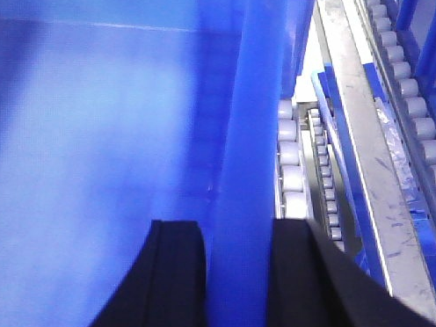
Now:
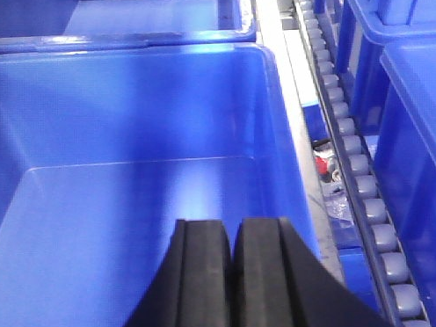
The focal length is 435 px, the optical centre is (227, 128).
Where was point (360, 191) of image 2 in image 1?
[427, 156]
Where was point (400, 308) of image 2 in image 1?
out of view
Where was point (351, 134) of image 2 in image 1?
[414, 96]
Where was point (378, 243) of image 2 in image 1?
out of view
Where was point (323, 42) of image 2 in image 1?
out of view
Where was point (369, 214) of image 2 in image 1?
out of view
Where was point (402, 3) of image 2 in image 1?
out of view
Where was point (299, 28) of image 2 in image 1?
out of view
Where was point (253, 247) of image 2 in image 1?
on the gripper
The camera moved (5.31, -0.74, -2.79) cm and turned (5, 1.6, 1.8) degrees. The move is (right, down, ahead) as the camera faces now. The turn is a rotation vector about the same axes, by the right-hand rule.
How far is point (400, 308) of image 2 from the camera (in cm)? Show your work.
In image 1: out of view, so can't triangulate
Depth ≈ 42.7 cm
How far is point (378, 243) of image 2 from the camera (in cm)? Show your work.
In image 1: out of view, so can't triangulate
Depth ≈ 47.2 cm
